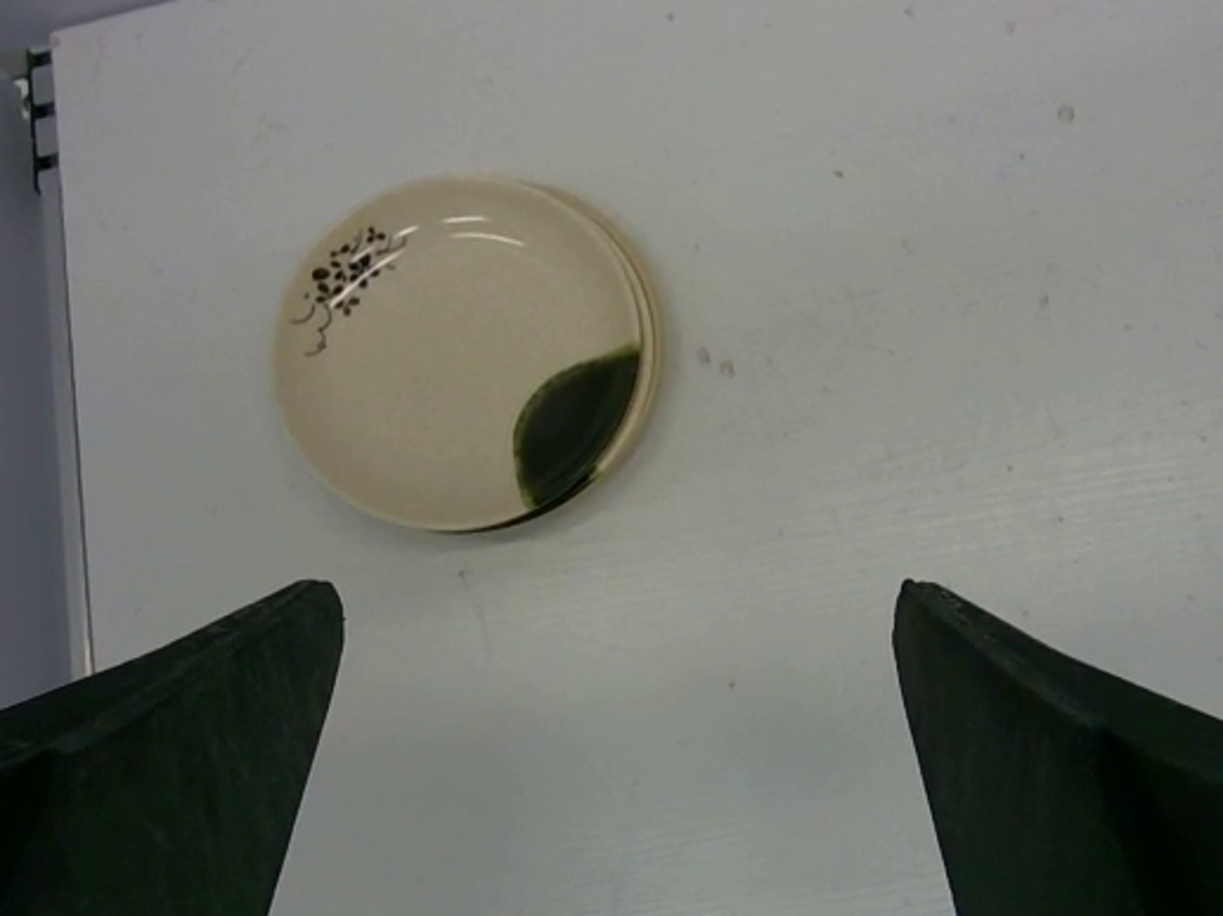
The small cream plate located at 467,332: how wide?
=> Somewhere near 15.6 cm.
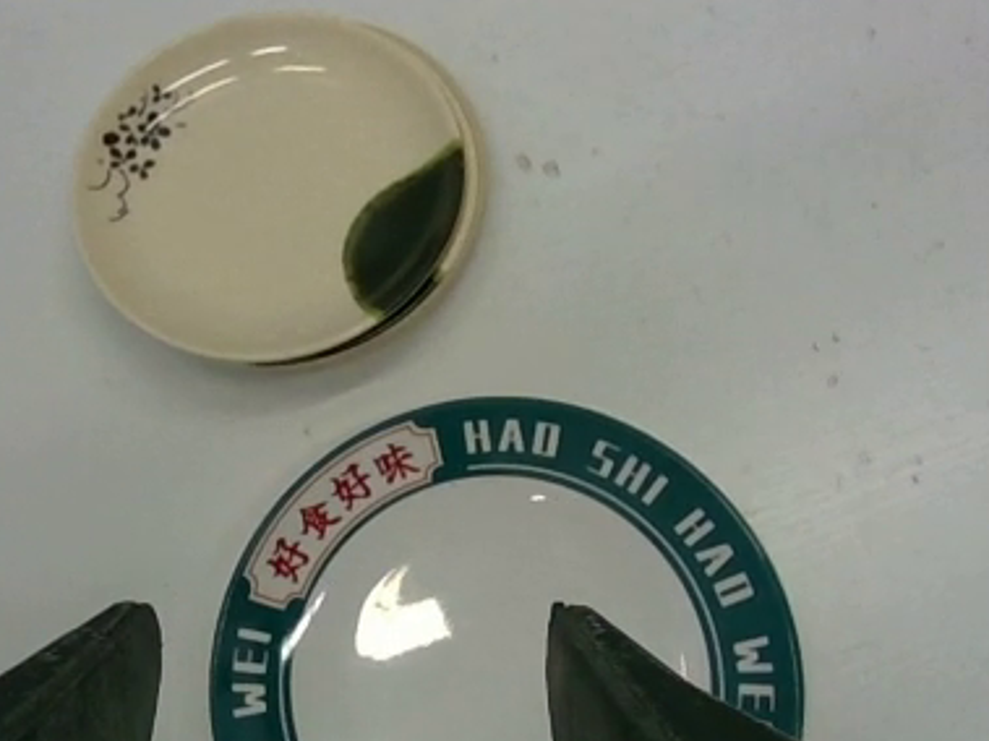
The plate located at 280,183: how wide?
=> Somewhere near 15.6 cm.
